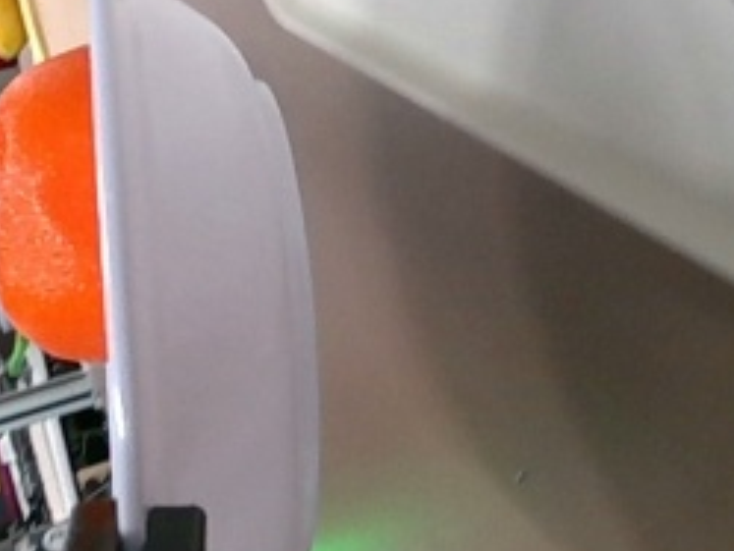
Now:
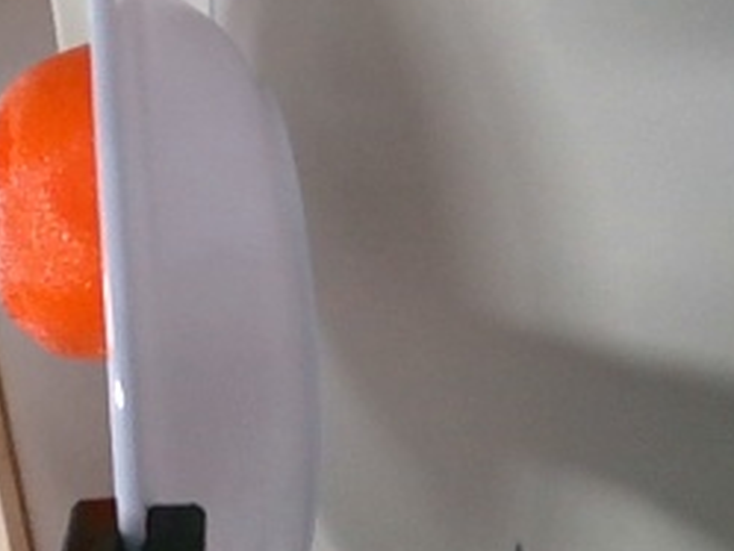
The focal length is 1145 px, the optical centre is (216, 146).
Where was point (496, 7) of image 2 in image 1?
out of view
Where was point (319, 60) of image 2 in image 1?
out of view
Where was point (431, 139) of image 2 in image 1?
out of view
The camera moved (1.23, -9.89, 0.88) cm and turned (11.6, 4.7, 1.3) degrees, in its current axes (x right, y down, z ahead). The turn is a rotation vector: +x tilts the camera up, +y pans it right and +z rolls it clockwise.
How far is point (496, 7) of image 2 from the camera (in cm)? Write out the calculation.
Same point in image 1: out of view, so can't triangulate
Estimated depth ≈ 21.3 cm
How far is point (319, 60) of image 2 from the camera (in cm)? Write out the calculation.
Same point in image 1: out of view, so can't triangulate
Estimated depth ≈ 27.8 cm
